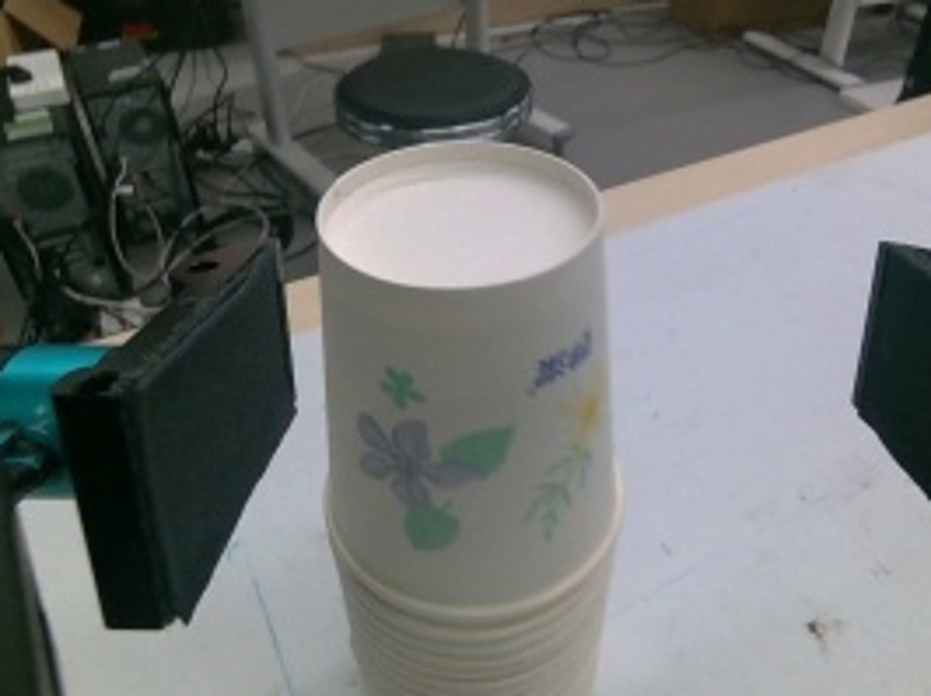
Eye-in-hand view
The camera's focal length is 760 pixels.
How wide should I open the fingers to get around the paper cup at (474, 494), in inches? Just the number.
2.1
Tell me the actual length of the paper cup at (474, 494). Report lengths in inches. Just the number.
3.8
